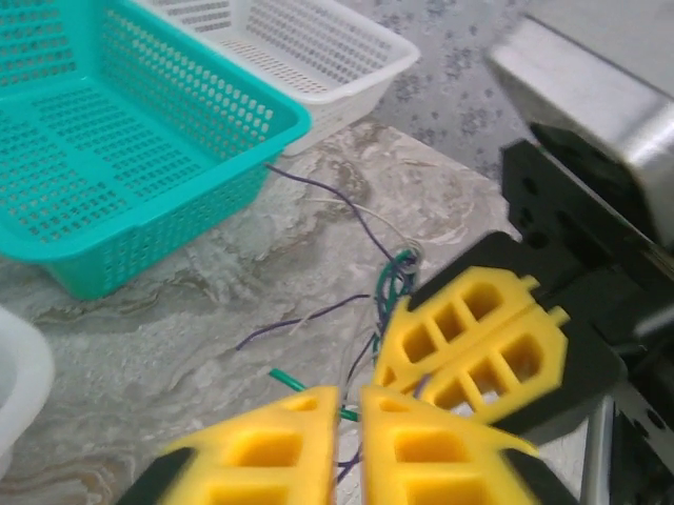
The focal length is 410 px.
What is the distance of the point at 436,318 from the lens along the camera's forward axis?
0.127 m

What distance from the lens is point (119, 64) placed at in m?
0.474

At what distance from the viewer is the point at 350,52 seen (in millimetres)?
599

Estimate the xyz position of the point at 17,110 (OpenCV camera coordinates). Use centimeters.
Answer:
(-34.4, -15.1, 43.3)

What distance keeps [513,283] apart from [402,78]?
1.937ft

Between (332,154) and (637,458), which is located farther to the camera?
(332,154)

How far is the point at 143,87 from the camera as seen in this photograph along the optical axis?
0.470 metres

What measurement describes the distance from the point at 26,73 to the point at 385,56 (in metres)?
0.432

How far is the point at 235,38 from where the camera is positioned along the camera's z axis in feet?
2.177

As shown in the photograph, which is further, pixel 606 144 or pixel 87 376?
pixel 87 376

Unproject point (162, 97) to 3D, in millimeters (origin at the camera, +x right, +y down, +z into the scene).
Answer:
(-201, -175, 460)

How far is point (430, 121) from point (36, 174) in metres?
0.522

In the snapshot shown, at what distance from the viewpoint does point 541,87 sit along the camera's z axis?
75 millimetres

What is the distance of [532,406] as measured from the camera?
0.102 metres

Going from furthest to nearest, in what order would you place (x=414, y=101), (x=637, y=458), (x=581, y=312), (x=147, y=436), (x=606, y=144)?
(x=414, y=101)
(x=637, y=458)
(x=147, y=436)
(x=581, y=312)
(x=606, y=144)

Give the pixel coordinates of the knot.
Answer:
(403,258)

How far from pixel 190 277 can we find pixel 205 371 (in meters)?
0.089

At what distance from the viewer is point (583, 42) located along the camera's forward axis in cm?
6.9
